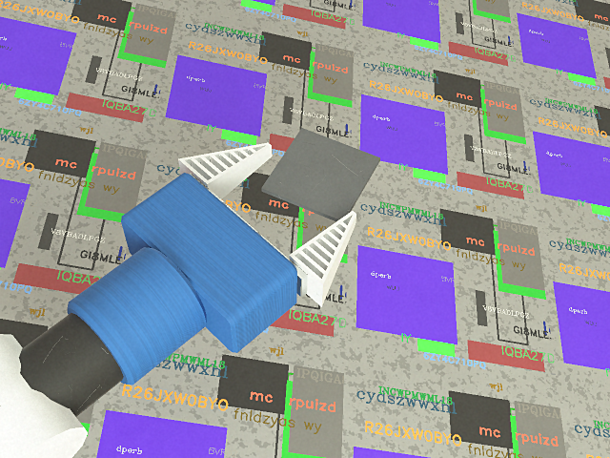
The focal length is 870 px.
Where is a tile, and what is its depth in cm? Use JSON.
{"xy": [321, 175], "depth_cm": 63.0}
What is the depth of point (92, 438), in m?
0.649
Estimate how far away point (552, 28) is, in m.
1.071
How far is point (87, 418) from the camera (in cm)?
65.7
